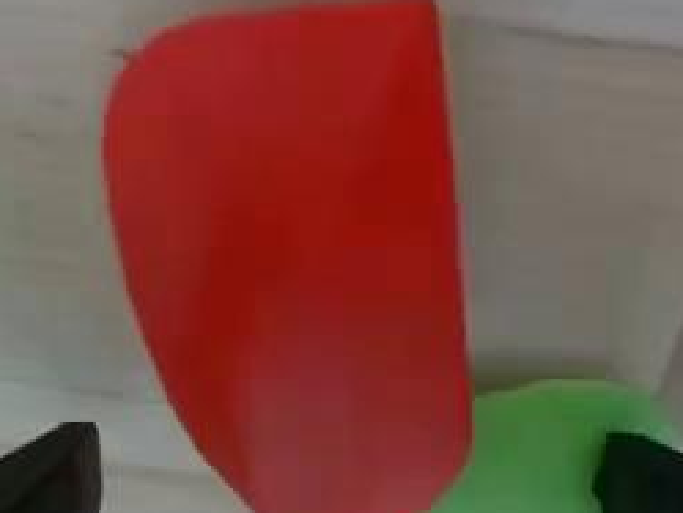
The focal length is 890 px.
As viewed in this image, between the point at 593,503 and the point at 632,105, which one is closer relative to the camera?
the point at 632,105

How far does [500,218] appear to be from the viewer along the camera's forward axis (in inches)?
3.68

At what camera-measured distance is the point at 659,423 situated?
0.344 ft

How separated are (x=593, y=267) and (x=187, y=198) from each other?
4.3cm

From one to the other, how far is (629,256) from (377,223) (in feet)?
0.089

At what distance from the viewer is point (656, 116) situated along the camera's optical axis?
8.9cm

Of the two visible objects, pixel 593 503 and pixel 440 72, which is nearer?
pixel 440 72

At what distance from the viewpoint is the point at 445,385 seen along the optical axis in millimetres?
98

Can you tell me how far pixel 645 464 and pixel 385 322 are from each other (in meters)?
0.032

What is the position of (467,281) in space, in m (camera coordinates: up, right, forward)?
(-0.003, 0.013, 0.097)

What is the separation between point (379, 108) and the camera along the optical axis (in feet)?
0.281

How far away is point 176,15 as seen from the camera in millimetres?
84

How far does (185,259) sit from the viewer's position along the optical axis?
0.298 ft

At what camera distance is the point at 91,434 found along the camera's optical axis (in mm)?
100

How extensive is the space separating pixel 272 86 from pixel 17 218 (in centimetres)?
3.2

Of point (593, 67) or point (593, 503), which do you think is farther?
point (593, 503)

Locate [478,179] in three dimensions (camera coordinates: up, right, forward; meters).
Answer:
(0.008, 0.014, 0.092)

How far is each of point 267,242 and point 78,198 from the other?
2.1 centimetres

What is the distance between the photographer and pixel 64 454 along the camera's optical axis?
91mm

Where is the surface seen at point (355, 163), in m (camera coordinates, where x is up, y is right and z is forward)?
(0.009, 0.001, 0.087)

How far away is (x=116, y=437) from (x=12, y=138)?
3.9 centimetres
